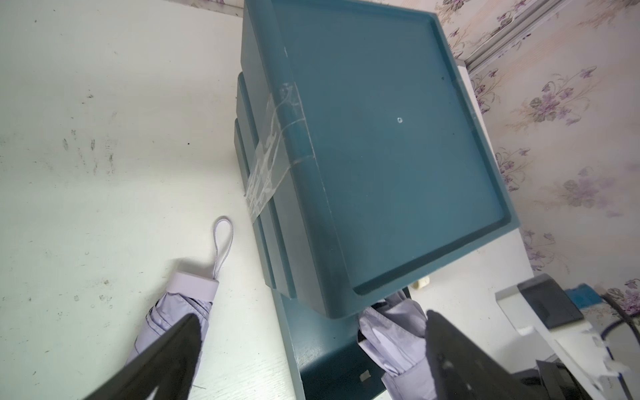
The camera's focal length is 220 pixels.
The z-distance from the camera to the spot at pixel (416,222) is 0.157 metres.
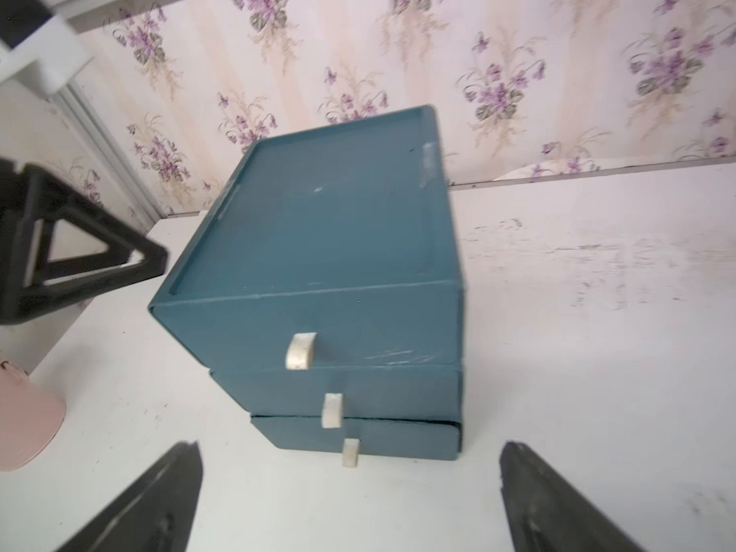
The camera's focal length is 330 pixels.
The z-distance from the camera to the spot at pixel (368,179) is 0.241 metres.
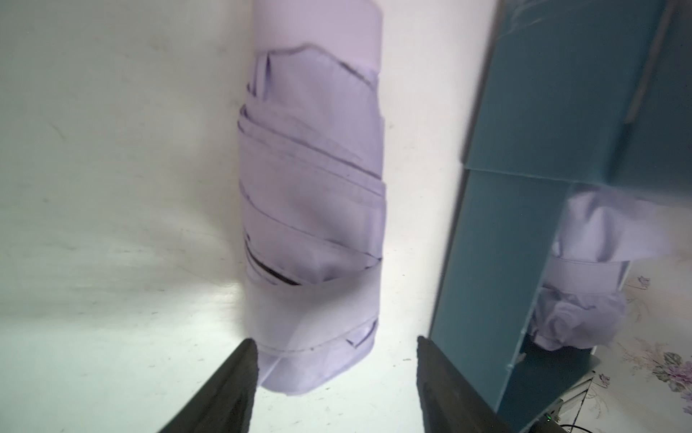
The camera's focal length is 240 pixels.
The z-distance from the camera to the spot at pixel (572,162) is 0.121 metres.
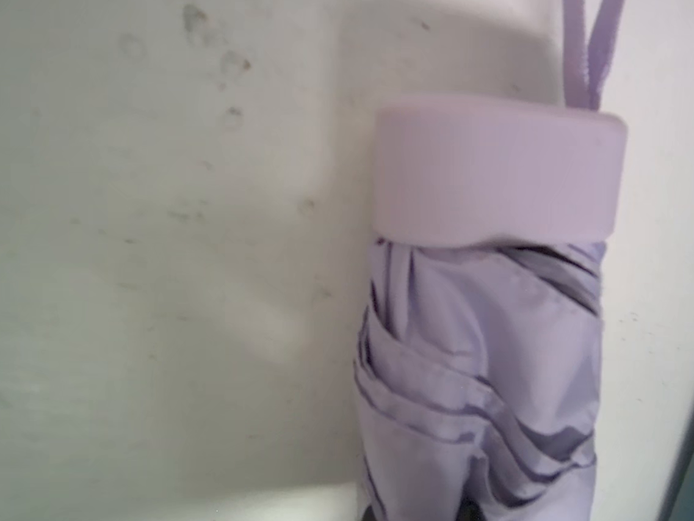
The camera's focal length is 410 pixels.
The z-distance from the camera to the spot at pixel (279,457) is 0.101 metres.
